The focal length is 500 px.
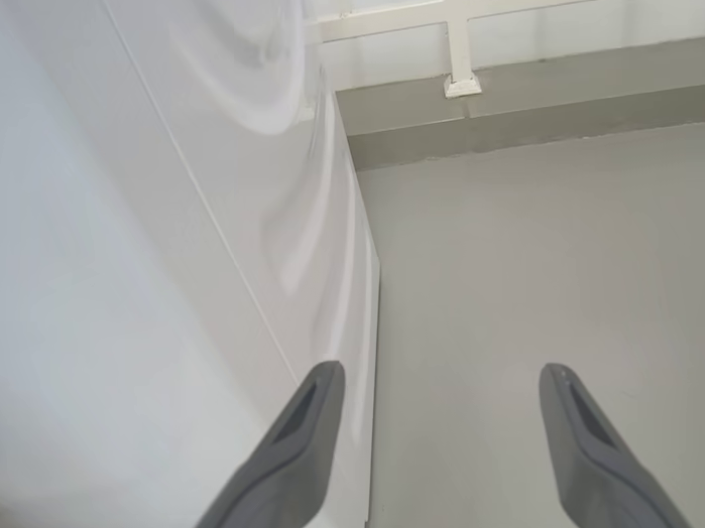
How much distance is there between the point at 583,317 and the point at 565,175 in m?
0.323

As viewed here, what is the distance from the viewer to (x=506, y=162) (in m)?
0.854

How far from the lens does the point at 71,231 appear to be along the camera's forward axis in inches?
6.90

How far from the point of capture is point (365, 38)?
0.957 metres

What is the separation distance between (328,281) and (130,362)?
203mm

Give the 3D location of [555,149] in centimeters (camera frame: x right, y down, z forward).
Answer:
(35.3, -20.1, 84.6)

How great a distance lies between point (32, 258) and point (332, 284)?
9.93 inches

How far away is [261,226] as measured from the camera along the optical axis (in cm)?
28.2

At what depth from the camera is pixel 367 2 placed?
0.876 m

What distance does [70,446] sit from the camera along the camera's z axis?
266mm

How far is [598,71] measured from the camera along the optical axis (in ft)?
3.032

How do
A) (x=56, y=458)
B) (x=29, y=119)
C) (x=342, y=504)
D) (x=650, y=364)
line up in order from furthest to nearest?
(x=650, y=364), (x=342, y=504), (x=56, y=458), (x=29, y=119)

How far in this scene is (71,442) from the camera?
0.263 metres

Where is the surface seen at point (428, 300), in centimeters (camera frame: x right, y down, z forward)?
(9.8, 4.9, 64.1)

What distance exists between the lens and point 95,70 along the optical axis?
166 millimetres

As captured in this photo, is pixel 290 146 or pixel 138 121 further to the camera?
pixel 290 146

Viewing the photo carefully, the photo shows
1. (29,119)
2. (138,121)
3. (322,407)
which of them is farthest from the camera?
(138,121)

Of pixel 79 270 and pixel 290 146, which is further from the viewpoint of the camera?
pixel 290 146

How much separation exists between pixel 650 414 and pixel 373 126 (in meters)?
0.667

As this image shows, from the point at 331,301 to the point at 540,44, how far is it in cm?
84.4

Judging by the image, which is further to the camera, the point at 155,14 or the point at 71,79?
the point at 155,14

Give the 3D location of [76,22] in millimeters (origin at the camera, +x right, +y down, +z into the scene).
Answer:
(-80, -70, 160)

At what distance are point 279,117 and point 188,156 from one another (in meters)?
0.138
